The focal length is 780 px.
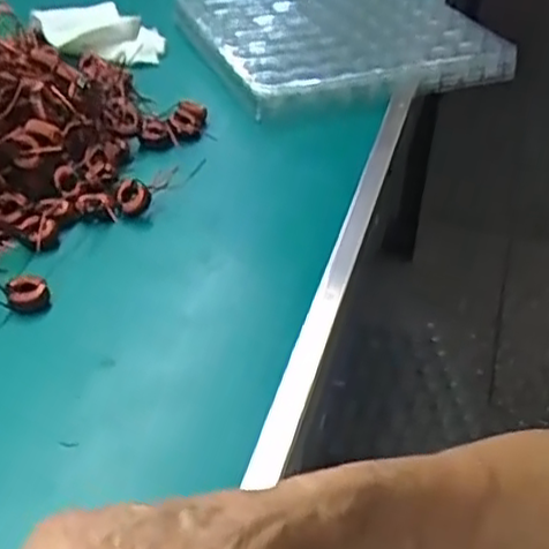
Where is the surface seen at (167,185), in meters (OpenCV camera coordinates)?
(-0.081, -0.068, 0.601)

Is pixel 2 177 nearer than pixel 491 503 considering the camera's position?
No

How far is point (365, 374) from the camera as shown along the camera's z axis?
43.33 inches

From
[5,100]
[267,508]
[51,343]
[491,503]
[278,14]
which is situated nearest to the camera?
[267,508]

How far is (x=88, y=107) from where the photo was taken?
2.057 feet

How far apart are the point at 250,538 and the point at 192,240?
13.22 inches

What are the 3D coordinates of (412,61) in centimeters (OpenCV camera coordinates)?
(13.4, -20.7, 76.4)

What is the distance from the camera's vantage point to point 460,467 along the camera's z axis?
33.7cm

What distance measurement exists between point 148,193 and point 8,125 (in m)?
0.113

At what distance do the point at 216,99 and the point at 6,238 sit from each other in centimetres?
28.7

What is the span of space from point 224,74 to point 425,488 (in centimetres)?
55.0

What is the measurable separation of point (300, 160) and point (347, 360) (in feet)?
1.543

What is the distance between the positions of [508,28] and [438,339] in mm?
899

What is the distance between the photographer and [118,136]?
65.0 centimetres

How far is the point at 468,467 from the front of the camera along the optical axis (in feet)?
1.111

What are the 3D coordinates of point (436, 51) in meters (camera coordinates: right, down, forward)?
(0.161, -0.222, 0.780)

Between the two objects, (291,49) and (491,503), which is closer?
(491,503)

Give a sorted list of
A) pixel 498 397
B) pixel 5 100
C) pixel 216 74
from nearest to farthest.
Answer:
pixel 5 100
pixel 216 74
pixel 498 397

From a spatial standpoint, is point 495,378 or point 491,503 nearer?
point 491,503

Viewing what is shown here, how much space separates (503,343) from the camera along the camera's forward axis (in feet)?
5.173

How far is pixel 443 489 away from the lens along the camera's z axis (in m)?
0.322

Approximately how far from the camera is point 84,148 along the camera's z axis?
0.629 metres

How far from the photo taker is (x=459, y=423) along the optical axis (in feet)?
3.627
